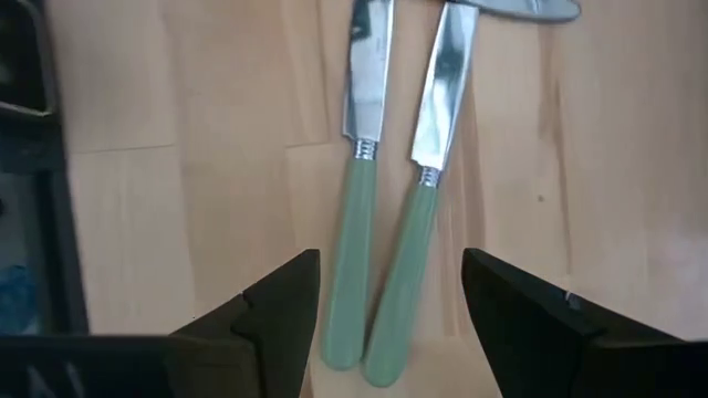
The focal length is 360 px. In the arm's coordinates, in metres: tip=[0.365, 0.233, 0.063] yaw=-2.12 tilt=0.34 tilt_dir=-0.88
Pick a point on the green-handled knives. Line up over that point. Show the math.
Green-handled knives: pixel (403, 276)
Spot straight below the gripper: (368, 237)
Error right in the image ≈ 0.015 m
Error up in the image ≈ -0.018 m
Image right, in the arm's axes = (cos(yaw), sin(yaw)) = (cos(-2.12), sin(-2.12)) = (-0.522, -0.853)
Image up, in the arm's axes = (-sin(yaw), cos(yaw)) = (0.853, -0.522)
Move = error right × image right + error up × image up = 0.015 × (-0.522, -0.853) + (-0.018) × (0.853, -0.522) = (-0.023, -0.003) m
Goal = tip + move = (0.365, 0.233) + (-0.023, -0.003) = (0.342, 0.230) m
Distance to move = √((-0.023)² + (-0.003)²) = 0.023 m
Lined up before moving (within 0.02 m)? 0.023 ≥ 0.02, so no
